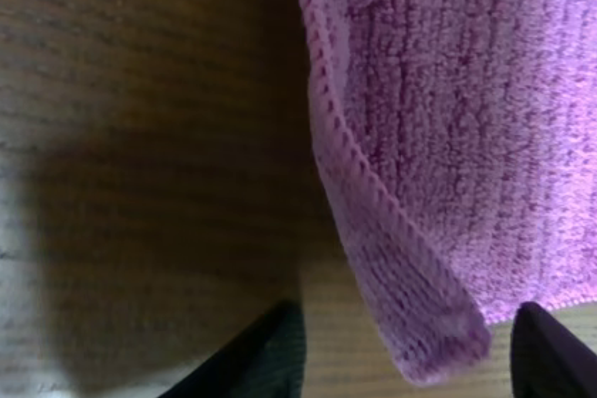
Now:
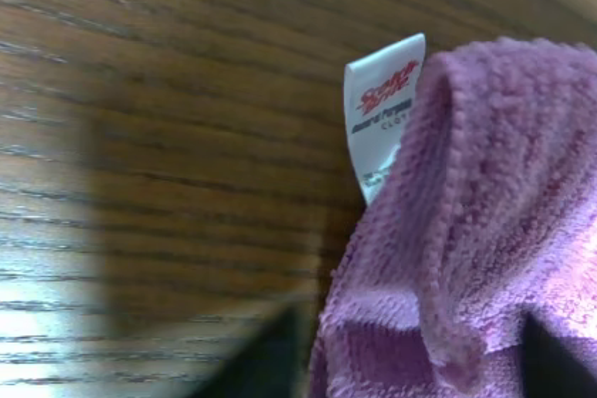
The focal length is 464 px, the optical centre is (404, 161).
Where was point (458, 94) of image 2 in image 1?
out of view
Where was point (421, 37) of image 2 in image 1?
out of view
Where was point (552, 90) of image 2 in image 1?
out of view
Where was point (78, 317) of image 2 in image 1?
out of view
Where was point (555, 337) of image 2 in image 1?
on the gripper
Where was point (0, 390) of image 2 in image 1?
out of view
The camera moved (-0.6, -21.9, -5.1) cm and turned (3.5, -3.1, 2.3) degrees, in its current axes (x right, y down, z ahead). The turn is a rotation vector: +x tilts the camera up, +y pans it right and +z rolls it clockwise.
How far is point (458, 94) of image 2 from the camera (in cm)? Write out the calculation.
Same point in image 1: out of view, so can't triangulate
Estimated depth ≈ 9.0 cm
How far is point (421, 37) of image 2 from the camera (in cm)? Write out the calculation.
Same point in image 1: out of view, so can't triangulate
Estimated depth ≈ 11.3 cm
